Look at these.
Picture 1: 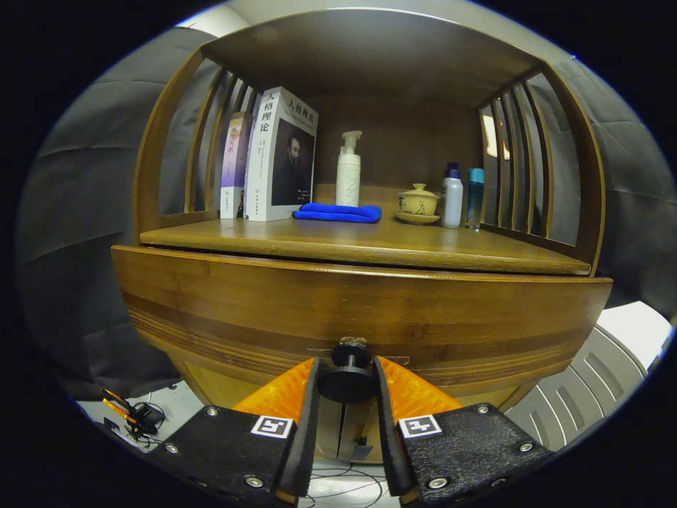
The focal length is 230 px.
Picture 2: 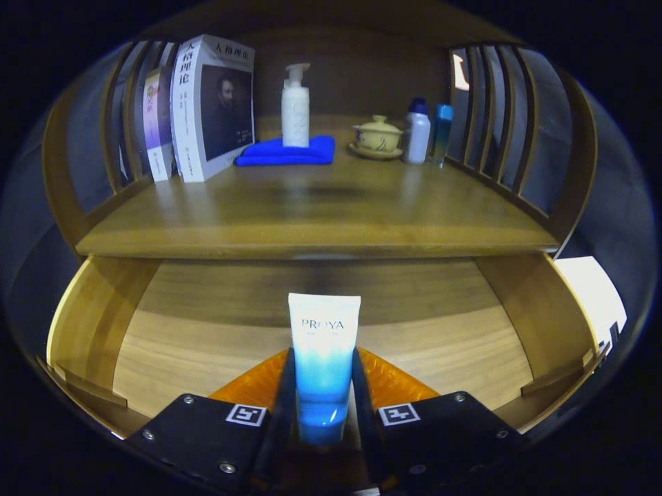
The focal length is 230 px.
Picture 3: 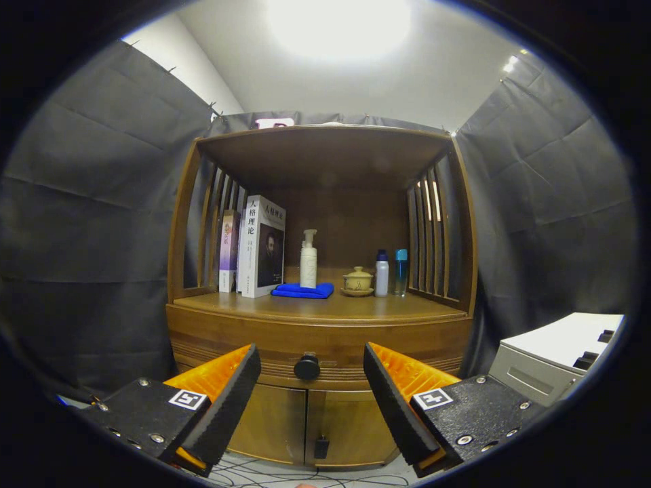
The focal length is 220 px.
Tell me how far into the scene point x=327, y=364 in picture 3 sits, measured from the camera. Around 290 mm.
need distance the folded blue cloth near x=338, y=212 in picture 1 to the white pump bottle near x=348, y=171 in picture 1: Straight line: 98 mm.
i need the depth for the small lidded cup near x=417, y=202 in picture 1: About 374 mm.
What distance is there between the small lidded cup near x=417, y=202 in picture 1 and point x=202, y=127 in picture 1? It's about 394 mm.
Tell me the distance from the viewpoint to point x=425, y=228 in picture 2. Maybe 156 mm.
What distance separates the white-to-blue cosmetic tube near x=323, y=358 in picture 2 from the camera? Depth: 115 mm.
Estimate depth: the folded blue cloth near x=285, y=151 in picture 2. Looks like 279 mm.
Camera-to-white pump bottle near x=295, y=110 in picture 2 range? About 274 mm from the camera.
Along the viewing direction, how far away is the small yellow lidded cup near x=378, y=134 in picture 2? It's about 289 mm away.
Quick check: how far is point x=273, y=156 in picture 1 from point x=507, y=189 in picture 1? The distance is about 421 mm.
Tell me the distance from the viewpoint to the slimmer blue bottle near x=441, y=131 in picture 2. The depth is 313 mm.
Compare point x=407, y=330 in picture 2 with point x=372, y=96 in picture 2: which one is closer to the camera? Point x=407, y=330 in picture 2 is nearer the lens.
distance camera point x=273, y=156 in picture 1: Its depth is about 313 mm.
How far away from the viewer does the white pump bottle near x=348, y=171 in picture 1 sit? Maybe 394 mm.
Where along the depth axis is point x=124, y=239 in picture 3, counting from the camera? Depth: 654 mm.
